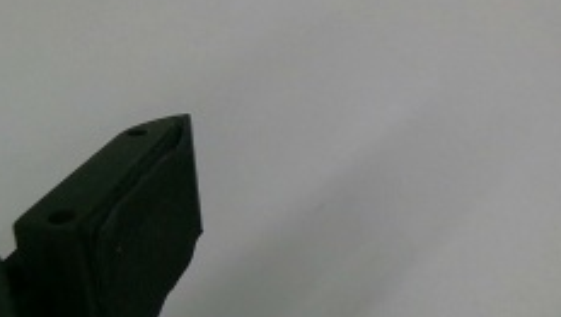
Q: Has point (317, 8) got more than 0.5 metres of space between it and the camera? True or false?
A: false
Q: Please compute the straight-line distance between point (342, 221) and point (197, 107). Give it in metres.
A: 0.067 metres
Q: Report the depth value at point (13, 182). Give it in metres.
A: 0.179 metres
Q: I wonder if point (129, 202) is further away from the camera than point (197, 107). True or false?
A: false
Q: Let me know the depth of point (342, 221). Give it in metres.
A: 0.188 metres
Q: Point (18, 277) from point (317, 8), distance? Give it in metres.
A: 0.178 metres
